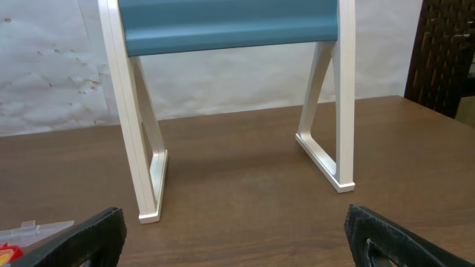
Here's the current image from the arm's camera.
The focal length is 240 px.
Operator: Move the jaws to point at the stand at pixel x=223, y=22: how far each way (centimetres)? Just the number. Use signs: + is left and up.
Robot: [+2.1, +5.8]
Operator: In image terms, is the tip box at pixel x=33, y=226 left of the end effector?
Robot: Yes
Operator: how far ahead of the gripper tips is the tip box at pixel x=33, y=226 along its axis
I need it in centimetres. Just the number.
Robot: 15.3
